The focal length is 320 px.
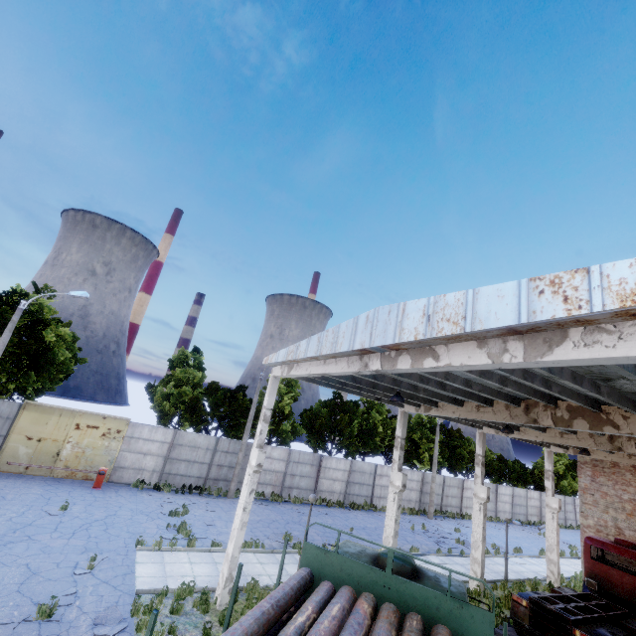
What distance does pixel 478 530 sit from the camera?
16.5 m

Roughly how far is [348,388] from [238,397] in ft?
53.4

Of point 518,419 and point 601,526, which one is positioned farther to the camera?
point 601,526

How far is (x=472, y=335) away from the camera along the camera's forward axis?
500 cm

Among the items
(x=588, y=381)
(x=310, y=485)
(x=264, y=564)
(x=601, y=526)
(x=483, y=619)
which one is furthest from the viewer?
(x=310, y=485)

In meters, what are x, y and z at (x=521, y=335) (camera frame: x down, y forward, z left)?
(0.25, 4.57, -2.92)

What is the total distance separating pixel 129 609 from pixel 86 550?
13.6 feet

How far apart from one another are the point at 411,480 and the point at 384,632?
30695 mm

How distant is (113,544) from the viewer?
12836mm

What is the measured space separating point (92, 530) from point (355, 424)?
2492 cm

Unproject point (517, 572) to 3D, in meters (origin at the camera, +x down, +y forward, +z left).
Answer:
(15.99, 19.95, -12.50)

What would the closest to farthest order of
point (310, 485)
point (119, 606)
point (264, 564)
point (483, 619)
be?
1. point (483, 619)
2. point (119, 606)
3. point (264, 564)
4. point (310, 485)

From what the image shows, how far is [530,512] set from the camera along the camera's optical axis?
3938 cm

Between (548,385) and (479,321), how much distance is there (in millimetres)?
4864

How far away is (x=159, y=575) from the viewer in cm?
1134

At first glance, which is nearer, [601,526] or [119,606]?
[119,606]

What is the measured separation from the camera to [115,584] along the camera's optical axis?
1033 centimetres

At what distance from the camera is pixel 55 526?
13242 millimetres

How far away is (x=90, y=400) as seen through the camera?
70.5 m

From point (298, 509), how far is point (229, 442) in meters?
7.08

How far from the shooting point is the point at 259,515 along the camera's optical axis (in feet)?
66.3

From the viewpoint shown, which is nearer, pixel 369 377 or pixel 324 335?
pixel 324 335

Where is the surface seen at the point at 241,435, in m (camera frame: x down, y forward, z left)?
(10.07, 27.20, 6.50)
